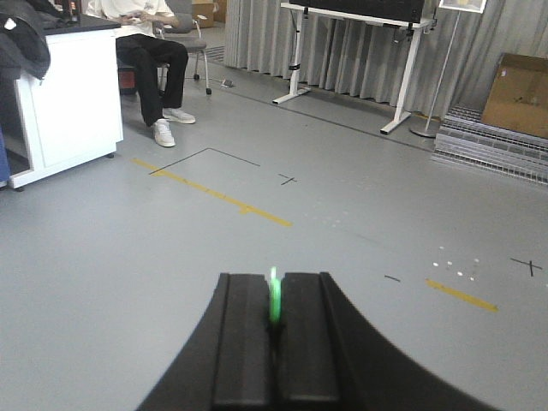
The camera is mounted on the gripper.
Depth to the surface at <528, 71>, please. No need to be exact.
285 centimetres
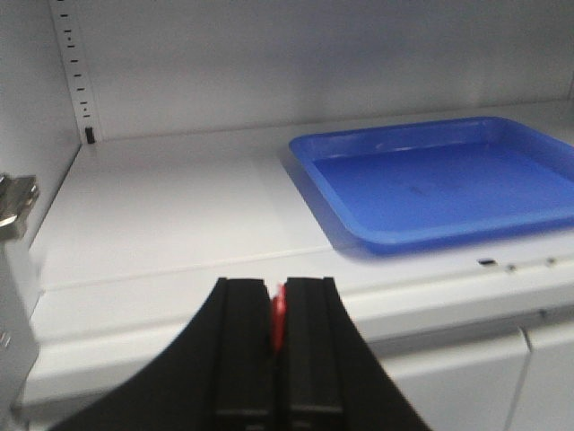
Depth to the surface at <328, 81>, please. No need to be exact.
71 centimetres
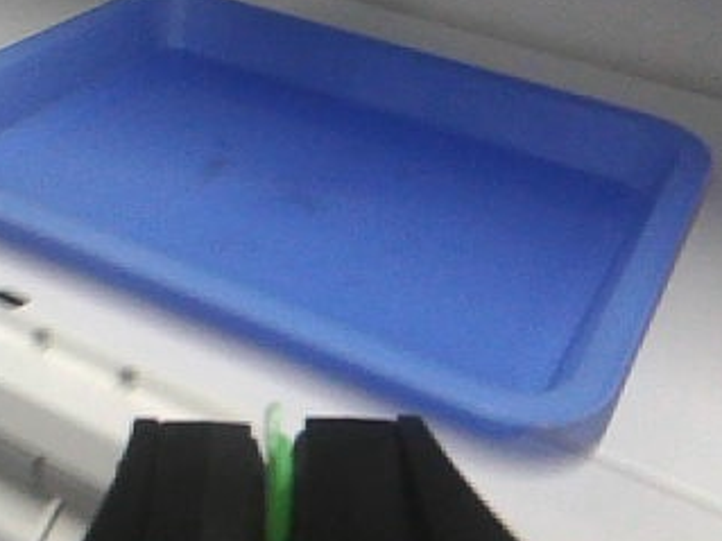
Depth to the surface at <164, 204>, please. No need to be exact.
48 centimetres
